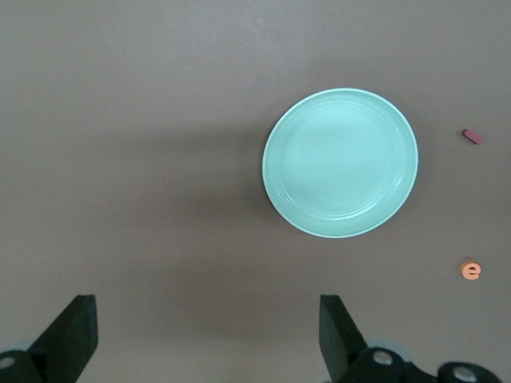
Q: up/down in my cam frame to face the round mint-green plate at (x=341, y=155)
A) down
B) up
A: B
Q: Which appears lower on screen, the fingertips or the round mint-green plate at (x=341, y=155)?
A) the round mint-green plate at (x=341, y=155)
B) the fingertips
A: B
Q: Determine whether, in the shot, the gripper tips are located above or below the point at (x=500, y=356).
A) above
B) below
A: A
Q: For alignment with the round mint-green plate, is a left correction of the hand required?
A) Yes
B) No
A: B
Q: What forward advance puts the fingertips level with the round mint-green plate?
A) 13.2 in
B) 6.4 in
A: A
